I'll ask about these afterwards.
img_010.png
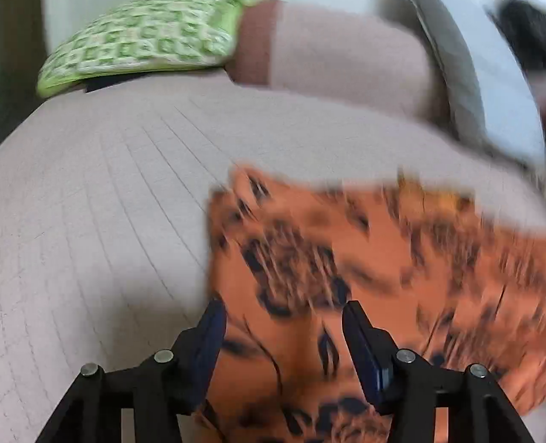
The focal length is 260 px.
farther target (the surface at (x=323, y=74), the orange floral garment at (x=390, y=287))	the surface at (x=323, y=74)
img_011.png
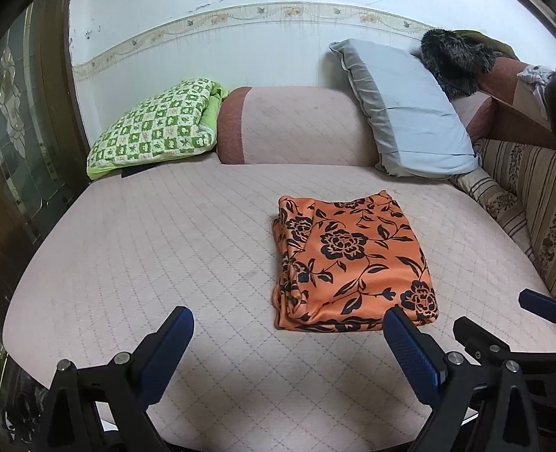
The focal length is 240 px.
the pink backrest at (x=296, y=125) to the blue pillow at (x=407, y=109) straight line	36.1 cm
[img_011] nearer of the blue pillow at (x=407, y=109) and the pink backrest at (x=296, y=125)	the blue pillow
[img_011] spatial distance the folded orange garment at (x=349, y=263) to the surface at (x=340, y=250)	2.8 cm
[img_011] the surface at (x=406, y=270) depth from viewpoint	31.0 cm
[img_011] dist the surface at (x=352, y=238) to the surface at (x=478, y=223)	49.1 cm
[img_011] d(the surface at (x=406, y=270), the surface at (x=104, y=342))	49.5 cm
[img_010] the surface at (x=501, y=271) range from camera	21.3 cm
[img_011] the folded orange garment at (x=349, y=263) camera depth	32.7 cm
